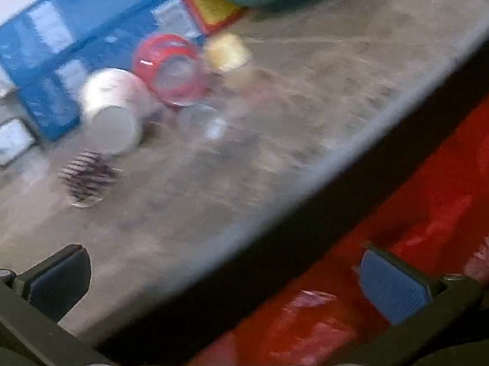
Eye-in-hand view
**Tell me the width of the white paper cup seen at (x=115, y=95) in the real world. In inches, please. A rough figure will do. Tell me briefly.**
The real-world width of the white paper cup seen at (x=115, y=95) is close to 3 inches.

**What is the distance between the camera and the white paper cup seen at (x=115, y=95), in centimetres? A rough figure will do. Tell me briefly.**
The distance between the lens and the white paper cup seen at (x=115, y=95) is 39 centimetres.

